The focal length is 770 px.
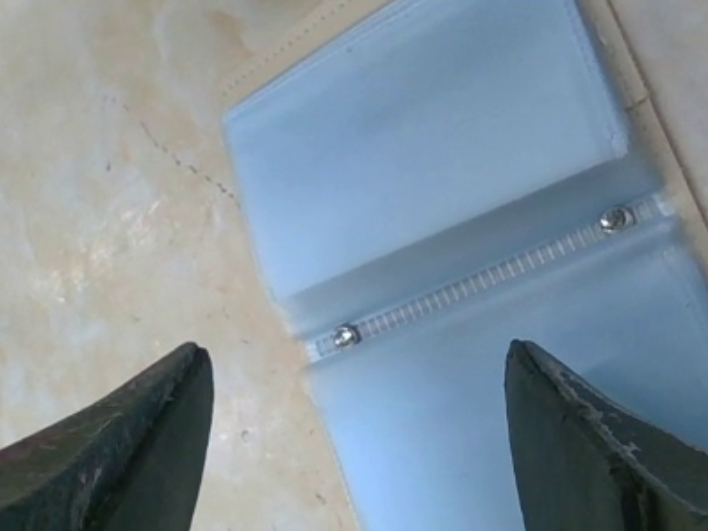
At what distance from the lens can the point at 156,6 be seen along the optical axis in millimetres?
229

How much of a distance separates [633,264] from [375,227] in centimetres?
6.0

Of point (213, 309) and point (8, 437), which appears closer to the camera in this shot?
point (213, 309)

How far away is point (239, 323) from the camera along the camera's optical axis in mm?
217

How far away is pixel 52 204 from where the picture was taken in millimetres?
259

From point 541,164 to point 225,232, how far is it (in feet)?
0.31

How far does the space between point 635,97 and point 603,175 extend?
0.02 m

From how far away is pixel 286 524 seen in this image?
0.21m

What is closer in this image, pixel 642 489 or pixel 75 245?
pixel 642 489

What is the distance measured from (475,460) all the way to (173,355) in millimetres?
78

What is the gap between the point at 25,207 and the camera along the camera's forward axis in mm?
266

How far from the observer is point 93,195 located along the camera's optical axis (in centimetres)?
24.8

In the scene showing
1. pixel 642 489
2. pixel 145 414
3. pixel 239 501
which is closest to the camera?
pixel 642 489

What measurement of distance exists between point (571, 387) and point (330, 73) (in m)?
0.11

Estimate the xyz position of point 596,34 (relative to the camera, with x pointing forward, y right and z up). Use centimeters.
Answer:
(15.9, 5.1, 4.8)

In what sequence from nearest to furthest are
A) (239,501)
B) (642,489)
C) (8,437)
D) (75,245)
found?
(642,489) < (239,501) < (75,245) < (8,437)

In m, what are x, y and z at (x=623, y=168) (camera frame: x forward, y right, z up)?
(0.155, 0.055, 0.020)

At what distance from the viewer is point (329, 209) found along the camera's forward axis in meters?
0.19

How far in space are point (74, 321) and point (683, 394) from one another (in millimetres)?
189

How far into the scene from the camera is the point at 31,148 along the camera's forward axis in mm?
263

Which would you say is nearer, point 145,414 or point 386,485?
point 145,414

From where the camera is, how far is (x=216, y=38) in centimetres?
21.7

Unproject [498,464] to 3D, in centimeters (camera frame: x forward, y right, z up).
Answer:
(17.3, 3.3, -4.5)
